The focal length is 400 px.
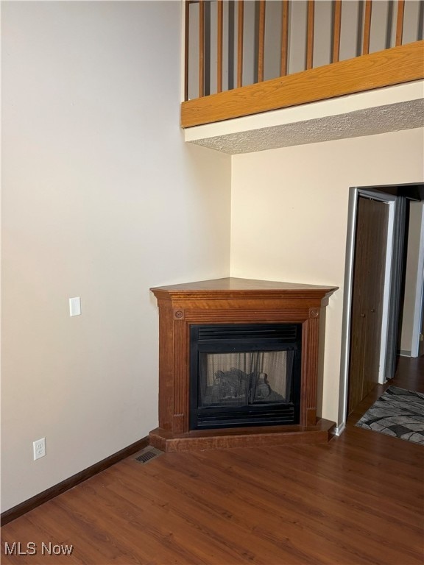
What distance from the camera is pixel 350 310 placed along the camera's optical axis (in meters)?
3.18

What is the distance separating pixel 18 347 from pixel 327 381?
2.23m

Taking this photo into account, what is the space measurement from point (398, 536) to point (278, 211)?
2272 mm

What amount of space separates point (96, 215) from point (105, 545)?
1.77 metres

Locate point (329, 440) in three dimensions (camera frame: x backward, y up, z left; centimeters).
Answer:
(-304, -119, -89)

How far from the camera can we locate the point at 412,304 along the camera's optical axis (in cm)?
533

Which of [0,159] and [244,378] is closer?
[0,159]

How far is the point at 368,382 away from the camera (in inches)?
156

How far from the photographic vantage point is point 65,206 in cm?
225

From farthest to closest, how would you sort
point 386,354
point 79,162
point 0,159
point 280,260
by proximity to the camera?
point 386,354, point 280,260, point 79,162, point 0,159

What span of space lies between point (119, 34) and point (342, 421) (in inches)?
125

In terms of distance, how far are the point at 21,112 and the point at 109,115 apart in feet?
1.88

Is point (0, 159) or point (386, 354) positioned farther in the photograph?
point (386, 354)

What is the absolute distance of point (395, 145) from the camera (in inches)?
106

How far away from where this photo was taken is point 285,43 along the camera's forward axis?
2488 millimetres

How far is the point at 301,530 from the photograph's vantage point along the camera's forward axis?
6.83 ft

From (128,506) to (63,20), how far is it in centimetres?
269

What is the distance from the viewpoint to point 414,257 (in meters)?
5.28

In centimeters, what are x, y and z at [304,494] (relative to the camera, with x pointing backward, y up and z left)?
(-239, -126, -55)

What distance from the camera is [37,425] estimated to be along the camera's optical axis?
7.27 ft

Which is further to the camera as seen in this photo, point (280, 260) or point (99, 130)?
point (280, 260)

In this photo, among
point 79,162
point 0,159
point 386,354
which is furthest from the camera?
point 386,354

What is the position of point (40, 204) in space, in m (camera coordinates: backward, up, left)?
(-2.13, 0.42, 0.91)
